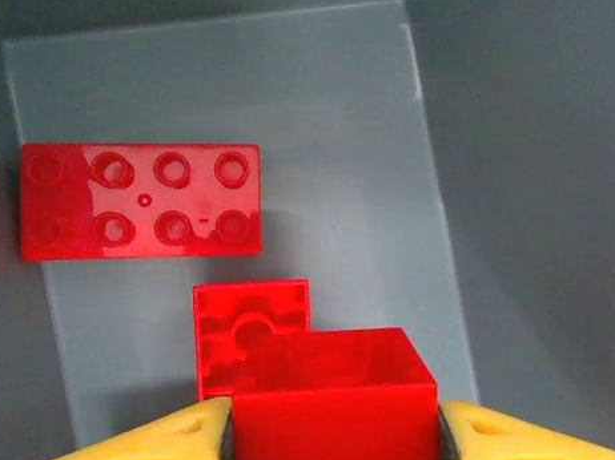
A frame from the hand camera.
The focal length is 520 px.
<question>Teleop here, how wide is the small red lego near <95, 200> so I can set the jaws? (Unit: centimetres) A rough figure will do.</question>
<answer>3 cm</answer>
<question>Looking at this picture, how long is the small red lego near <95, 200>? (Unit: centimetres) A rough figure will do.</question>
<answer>6 cm</answer>
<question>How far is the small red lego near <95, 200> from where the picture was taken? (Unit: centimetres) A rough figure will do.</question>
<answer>14 cm</answer>
